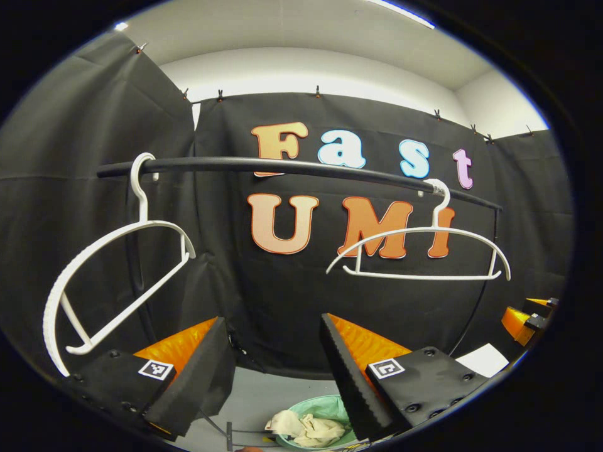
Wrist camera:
Measured from the camera, the spot at column 208, row 252 is 976 mm away.
Measured from the camera, the spot at column 178, row 358 is 71 mm away.
Measured from the camera, the spot at column 277, row 353 is 1082 mm away.
Measured from the camera, the spot at column 217, row 204 is 990 mm away.
Measured from the camera, the spot at column 382, row 317 is 1014 mm away.
Measured from the camera, the spot at column 299, row 215 is 967 mm away.
The distance from the spot at column 299, row 215 to the spot at column 208, row 252 is 533 mm.
